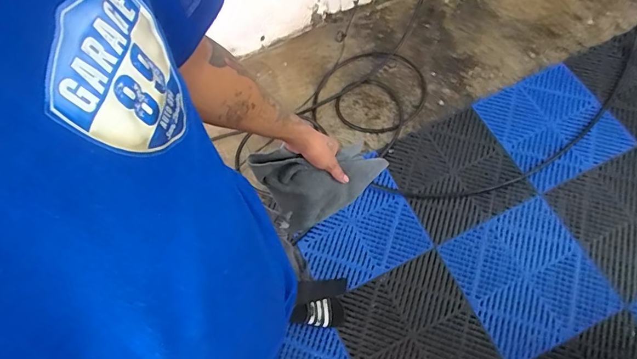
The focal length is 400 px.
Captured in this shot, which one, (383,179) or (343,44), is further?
(343,44)

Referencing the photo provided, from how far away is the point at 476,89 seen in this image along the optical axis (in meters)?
1.58

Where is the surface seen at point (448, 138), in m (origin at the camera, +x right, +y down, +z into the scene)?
(0.475, -0.151, 1.476)

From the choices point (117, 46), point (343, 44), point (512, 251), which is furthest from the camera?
point (343, 44)

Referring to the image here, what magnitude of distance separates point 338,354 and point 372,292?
8.53 inches

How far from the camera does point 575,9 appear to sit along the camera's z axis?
5.509 ft

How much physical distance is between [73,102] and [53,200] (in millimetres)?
44

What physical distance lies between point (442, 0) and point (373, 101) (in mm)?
645

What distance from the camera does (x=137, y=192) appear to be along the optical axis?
0.693 feet

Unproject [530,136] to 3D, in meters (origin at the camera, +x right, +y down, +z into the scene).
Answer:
(0.769, -0.154, 1.471)

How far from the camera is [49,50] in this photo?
166 mm

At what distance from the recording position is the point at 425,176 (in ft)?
4.70

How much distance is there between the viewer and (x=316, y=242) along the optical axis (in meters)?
1.36

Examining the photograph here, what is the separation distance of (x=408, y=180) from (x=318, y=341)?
615 mm

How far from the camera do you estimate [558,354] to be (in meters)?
1.19

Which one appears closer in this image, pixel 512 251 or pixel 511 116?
pixel 512 251

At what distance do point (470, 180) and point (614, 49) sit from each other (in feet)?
3.00

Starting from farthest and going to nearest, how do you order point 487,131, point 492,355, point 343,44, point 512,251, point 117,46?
point 343,44 → point 487,131 → point 512,251 → point 492,355 → point 117,46

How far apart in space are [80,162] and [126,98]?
4.0cm

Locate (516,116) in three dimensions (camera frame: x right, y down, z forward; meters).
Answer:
(0.730, -0.234, 1.496)

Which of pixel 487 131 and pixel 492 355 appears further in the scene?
pixel 487 131

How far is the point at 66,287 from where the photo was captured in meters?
0.19

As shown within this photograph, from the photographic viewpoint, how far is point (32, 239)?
172 millimetres
